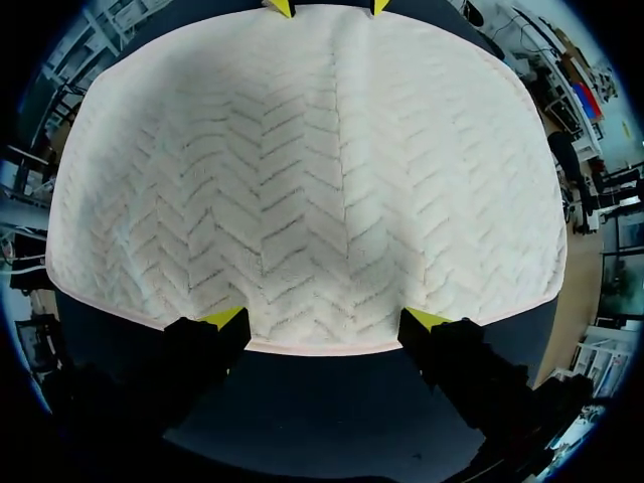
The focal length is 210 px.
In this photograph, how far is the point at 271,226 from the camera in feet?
0.382

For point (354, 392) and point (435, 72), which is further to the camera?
point (435, 72)

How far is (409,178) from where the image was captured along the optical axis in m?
0.123

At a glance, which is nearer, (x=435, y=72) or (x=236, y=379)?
(x=236, y=379)

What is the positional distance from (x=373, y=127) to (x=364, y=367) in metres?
0.156

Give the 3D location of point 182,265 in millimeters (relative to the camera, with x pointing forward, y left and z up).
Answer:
(112, 92, -16)

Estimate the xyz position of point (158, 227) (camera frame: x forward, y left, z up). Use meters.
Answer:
(0.113, 0.117, 0.008)

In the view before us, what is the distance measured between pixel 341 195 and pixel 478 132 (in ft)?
0.456

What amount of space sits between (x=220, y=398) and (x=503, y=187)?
0.909 feet

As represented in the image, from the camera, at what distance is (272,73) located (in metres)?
0.128

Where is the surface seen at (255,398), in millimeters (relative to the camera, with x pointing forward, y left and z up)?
(110, 50, -111)

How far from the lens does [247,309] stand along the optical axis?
0.110 meters

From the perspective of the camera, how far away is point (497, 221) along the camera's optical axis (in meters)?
0.125

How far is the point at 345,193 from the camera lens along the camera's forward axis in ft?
0.392

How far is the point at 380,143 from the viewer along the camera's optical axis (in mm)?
124

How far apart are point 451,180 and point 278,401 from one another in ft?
0.634

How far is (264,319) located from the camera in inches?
4.42

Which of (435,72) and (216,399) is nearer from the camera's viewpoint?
(216,399)

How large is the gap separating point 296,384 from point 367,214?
4.57 inches

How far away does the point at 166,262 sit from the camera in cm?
11.2

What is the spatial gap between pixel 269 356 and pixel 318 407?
5.2cm
